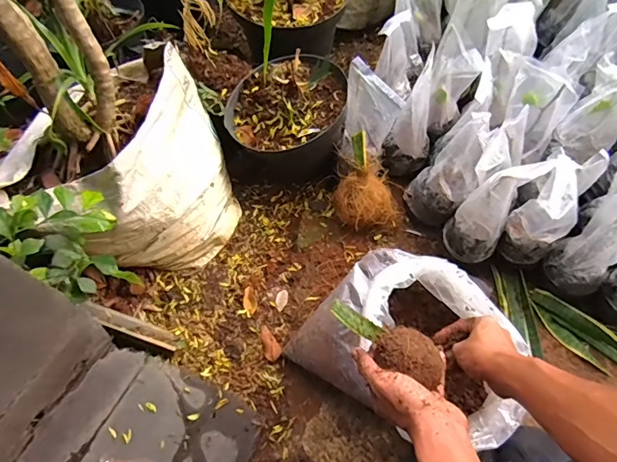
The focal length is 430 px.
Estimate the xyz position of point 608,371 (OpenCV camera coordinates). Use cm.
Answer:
(48.3, 22.5, 68.8)

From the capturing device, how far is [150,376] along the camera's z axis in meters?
0.668

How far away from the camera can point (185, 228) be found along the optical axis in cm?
74.8

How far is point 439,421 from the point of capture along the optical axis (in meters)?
0.397

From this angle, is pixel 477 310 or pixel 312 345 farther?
pixel 312 345

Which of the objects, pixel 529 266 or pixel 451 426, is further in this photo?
pixel 529 266

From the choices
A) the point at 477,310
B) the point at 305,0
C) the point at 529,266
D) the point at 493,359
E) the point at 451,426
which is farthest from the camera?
the point at 305,0

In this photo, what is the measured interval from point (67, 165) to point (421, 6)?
30.00 inches

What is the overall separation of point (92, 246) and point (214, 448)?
36.9 centimetres

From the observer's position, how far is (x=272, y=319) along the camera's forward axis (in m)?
0.758

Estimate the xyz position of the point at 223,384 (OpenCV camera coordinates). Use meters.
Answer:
(-0.137, 0.247, 0.691)

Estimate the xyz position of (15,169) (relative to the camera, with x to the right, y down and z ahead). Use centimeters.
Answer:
(-45.7, -9.5, 66.9)

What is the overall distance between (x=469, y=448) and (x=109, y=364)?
0.515 metres

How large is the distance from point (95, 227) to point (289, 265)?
1.144ft

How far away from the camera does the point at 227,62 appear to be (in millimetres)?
900

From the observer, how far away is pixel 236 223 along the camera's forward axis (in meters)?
0.819

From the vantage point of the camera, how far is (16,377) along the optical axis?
1.697 feet

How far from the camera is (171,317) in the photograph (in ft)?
2.501

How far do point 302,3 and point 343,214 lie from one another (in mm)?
503

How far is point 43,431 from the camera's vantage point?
586 mm

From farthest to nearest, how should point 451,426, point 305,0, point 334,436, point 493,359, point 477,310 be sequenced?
point 305,0
point 334,436
point 477,310
point 493,359
point 451,426

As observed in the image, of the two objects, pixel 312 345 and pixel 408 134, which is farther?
pixel 408 134

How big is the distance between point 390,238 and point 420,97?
25.6cm
